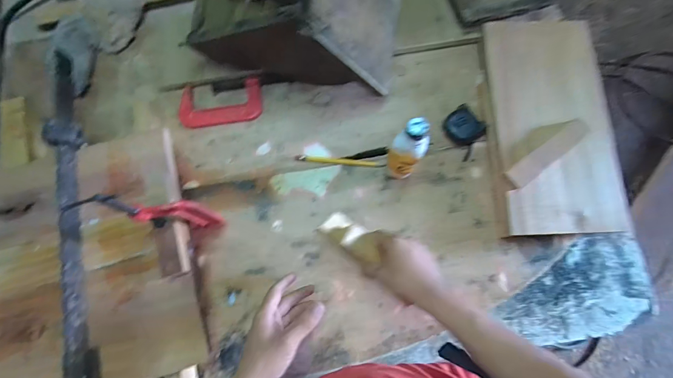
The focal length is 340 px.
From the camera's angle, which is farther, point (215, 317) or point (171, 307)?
point (215, 317)

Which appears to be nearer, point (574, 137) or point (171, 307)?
point (171, 307)

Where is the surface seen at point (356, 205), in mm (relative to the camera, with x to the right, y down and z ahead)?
(39, 32, 658)

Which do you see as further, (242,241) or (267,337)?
(242,241)

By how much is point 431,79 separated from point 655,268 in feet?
4.15

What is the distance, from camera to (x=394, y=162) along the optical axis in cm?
58.5

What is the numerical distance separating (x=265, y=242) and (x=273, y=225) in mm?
36

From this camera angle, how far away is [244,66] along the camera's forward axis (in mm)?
697

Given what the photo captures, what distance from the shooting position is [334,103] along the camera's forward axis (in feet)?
2.31

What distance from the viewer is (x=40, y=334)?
554 mm

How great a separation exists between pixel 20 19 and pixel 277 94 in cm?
58.0

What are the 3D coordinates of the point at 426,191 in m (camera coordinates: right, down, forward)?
(0.175, 0.005, 0.666)

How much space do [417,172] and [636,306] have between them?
1.482 feet

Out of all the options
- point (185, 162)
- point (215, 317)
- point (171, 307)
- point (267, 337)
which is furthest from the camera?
point (185, 162)

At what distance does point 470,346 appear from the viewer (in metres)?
0.41

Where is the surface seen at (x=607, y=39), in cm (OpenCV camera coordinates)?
(126.1, -69.7, 159.0)

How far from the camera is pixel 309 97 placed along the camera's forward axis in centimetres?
71.3

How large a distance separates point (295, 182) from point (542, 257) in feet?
1.58

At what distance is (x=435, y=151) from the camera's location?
2.259ft

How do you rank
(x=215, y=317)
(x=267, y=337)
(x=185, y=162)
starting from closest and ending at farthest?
(x=267, y=337), (x=215, y=317), (x=185, y=162)

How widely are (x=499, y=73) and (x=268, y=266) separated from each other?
0.57 m

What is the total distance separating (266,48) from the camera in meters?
0.67

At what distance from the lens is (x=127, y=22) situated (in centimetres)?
72.5
